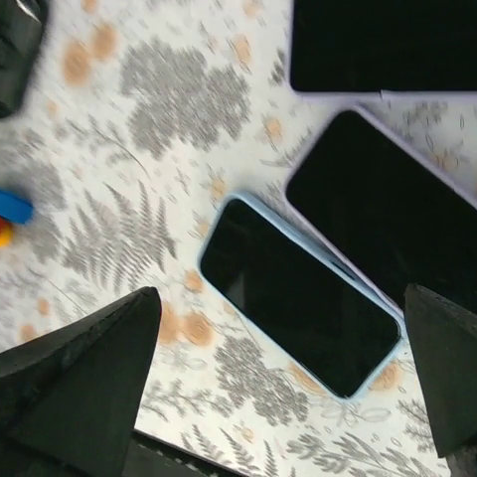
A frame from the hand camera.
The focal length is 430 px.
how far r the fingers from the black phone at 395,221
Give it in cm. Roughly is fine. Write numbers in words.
twelve centimetres
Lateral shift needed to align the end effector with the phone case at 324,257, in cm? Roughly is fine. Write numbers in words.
right three centimetres
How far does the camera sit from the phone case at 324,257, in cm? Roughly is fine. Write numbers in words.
twenty-seven centimetres
